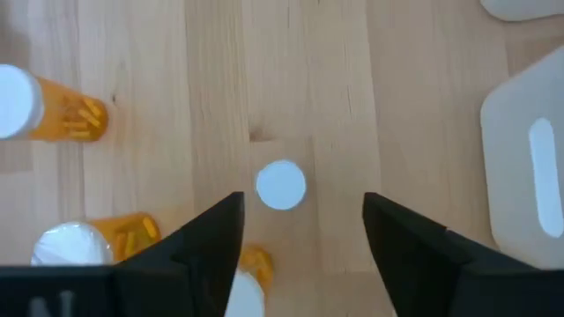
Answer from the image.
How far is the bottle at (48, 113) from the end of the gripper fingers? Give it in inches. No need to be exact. 7 inches
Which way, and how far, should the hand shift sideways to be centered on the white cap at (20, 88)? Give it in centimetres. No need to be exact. left 16 centimetres
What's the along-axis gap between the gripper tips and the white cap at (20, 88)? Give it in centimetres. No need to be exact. 7 centimetres
